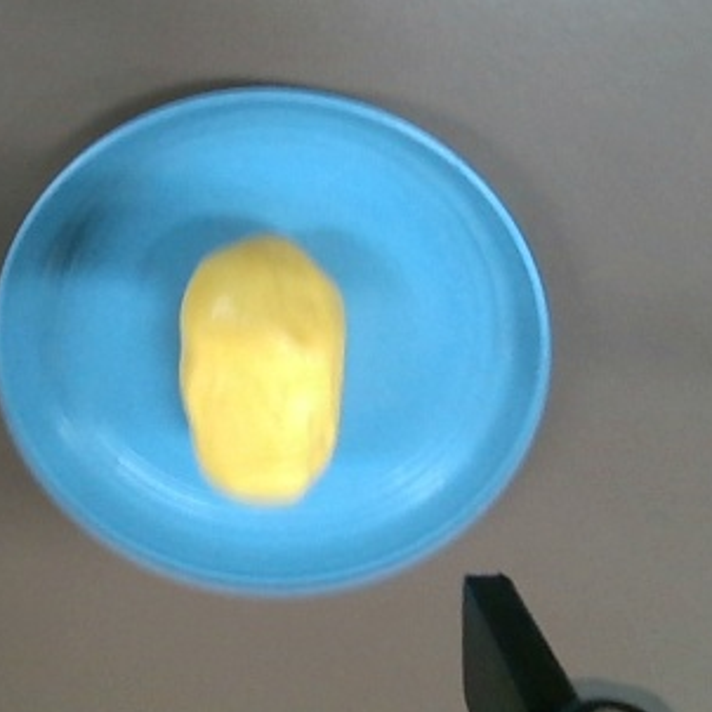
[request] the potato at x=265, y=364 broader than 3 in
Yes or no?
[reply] No
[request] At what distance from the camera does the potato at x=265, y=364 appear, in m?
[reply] 0.288 m
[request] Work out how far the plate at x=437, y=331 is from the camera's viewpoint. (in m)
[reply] 0.332 m
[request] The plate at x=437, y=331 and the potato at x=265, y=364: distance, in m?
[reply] 0.077 m
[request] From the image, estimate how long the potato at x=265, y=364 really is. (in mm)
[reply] 90 mm
